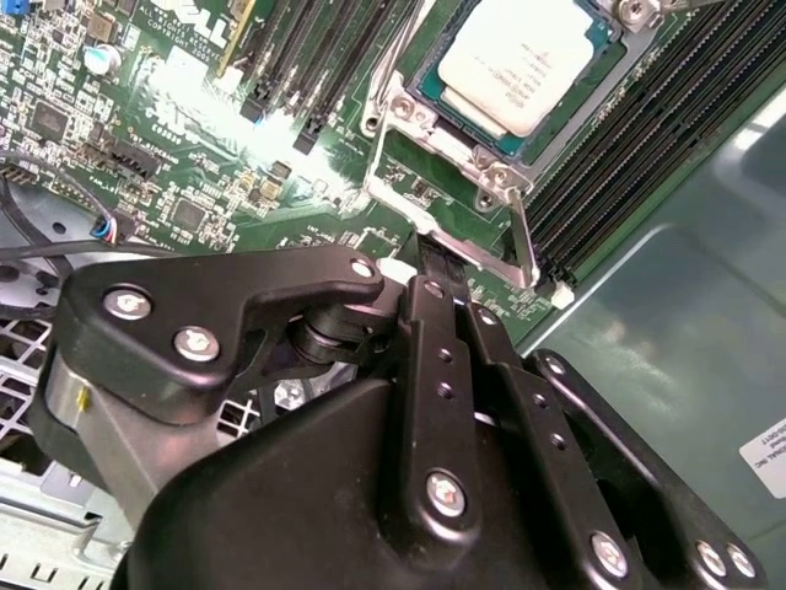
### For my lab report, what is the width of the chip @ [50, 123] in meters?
Measured across, the chip @ [50, 123] comes to 0.012m.

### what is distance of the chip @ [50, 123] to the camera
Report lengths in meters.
From the viewpoint of this photo, the chip @ [50, 123] is 0.181m away.

